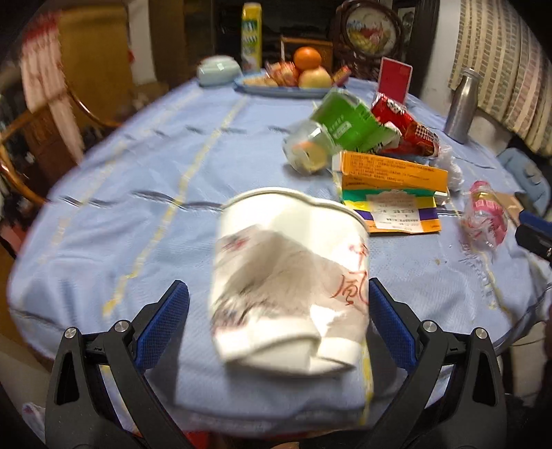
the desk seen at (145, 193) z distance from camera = 186 millimeters
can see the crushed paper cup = Yes
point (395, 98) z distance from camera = 490 millimeters
